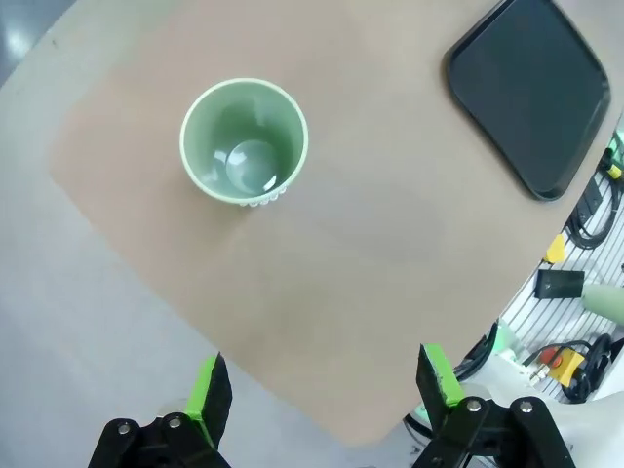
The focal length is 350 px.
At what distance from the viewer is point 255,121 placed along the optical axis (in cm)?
32.0

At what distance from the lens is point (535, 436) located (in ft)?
0.236

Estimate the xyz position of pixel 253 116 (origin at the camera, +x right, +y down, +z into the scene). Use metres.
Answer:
(-0.050, -0.107, 0.303)

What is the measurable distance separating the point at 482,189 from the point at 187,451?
1.460 feet

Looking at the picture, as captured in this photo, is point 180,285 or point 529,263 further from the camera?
point 529,263

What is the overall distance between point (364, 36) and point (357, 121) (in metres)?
0.116

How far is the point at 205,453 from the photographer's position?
0.077 meters

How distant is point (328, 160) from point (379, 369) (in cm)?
26.3

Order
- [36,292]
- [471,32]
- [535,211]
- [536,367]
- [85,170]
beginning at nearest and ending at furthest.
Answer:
[85,170]
[471,32]
[535,211]
[536,367]
[36,292]

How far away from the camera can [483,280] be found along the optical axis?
429 millimetres

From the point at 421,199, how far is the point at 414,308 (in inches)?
5.29

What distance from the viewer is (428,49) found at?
0.401 meters

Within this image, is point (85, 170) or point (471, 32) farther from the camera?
point (471, 32)

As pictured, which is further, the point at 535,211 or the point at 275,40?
the point at 535,211

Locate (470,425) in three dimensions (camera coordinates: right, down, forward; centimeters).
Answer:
(4.5, 5.3, 8.3)

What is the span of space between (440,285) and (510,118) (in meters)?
0.253

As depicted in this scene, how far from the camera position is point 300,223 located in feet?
1.298

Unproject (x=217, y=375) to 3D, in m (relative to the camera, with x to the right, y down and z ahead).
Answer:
(-0.032, 0.050, 0.117)

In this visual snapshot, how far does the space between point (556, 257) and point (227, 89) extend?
67.1 centimetres

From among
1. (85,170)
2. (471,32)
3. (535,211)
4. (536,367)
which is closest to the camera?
(85,170)

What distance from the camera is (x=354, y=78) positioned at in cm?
39.2

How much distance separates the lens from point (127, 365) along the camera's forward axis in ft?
2.595

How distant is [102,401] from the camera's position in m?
0.778
